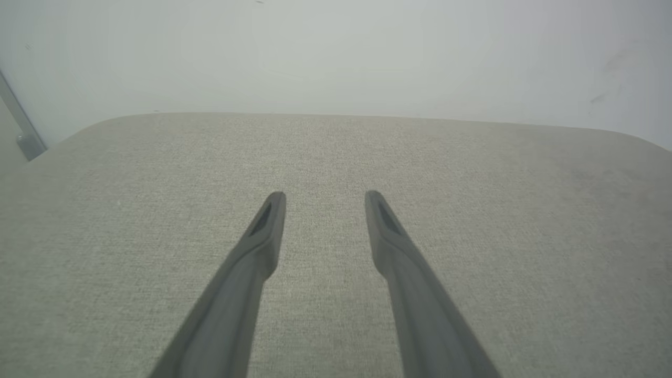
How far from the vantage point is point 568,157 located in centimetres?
35.8

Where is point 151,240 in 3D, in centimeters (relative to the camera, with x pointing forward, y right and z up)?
(20.9, -15.1, -5.1)

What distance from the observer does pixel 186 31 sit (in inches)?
20.28

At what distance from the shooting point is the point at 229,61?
55.3 cm

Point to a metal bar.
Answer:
[31,143]

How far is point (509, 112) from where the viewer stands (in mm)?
660

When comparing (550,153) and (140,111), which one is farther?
(140,111)

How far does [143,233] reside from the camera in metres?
0.214

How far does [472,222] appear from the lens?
0.245m

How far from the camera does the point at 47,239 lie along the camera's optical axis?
0.206 metres

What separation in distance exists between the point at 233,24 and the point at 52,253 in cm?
49.1

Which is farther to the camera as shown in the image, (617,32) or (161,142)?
(617,32)

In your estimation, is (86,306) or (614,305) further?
(614,305)

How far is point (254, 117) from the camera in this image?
1.474ft

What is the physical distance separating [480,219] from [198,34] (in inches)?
23.76

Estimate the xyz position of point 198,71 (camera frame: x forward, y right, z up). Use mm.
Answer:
(563, -300, 239)

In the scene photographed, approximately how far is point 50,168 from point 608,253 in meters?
0.607

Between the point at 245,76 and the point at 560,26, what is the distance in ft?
2.333
